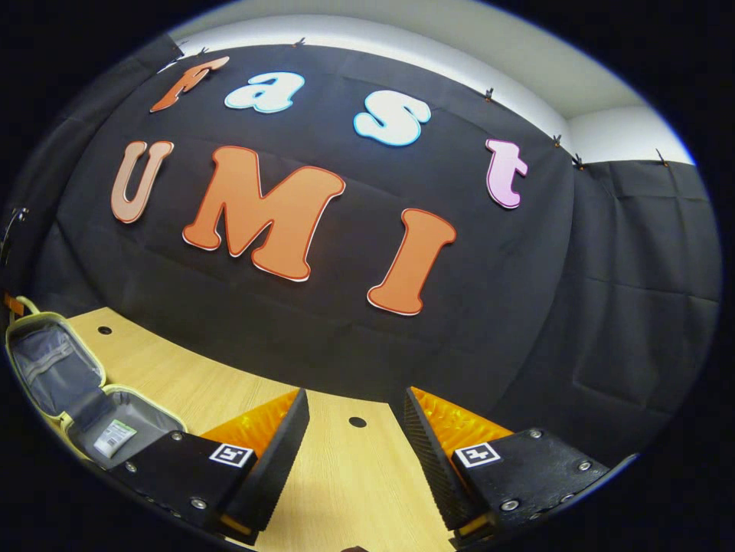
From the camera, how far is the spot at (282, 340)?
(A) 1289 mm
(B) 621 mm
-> (B) 621 mm
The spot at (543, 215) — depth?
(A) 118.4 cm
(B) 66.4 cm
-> (B) 66.4 cm
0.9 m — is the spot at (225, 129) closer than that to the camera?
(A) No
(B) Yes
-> (B) Yes
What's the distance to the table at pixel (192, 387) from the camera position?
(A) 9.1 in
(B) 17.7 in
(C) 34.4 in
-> (B) 17.7 in
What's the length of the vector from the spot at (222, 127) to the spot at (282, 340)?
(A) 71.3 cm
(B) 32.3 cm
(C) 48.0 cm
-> (A) 71.3 cm
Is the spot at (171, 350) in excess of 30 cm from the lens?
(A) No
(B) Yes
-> (B) Yes
